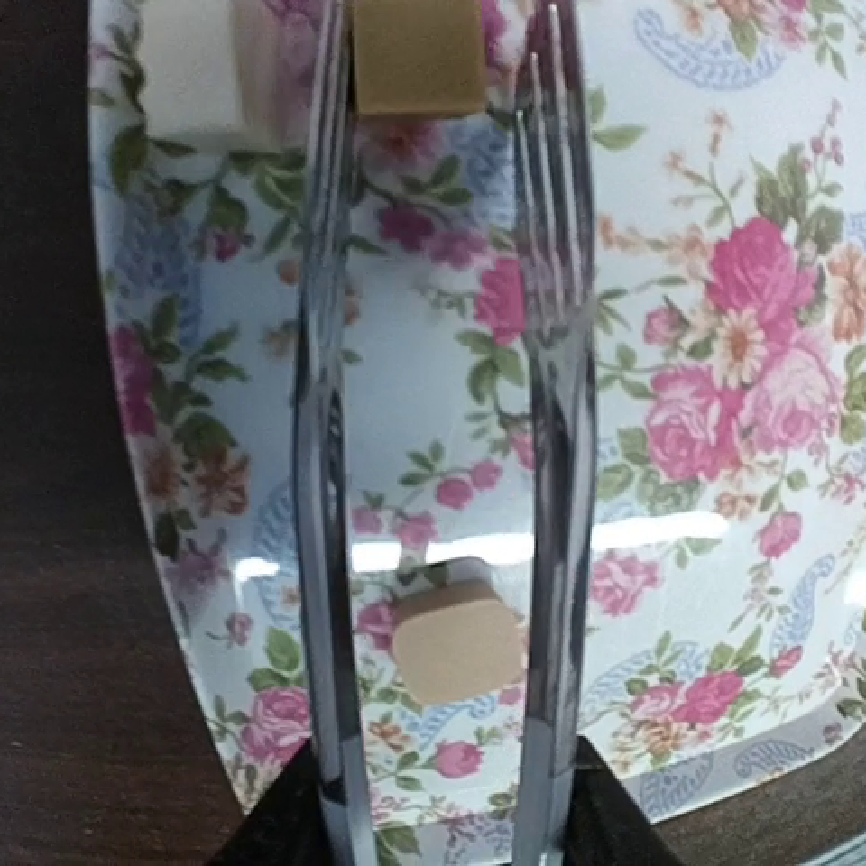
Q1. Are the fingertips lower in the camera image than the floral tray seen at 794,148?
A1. yes

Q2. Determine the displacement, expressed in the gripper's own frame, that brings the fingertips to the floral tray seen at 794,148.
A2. right 0.080 m; up 0.104 m; forward 0.067 m

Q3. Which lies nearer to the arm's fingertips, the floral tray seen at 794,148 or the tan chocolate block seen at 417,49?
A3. the tan chocolate block

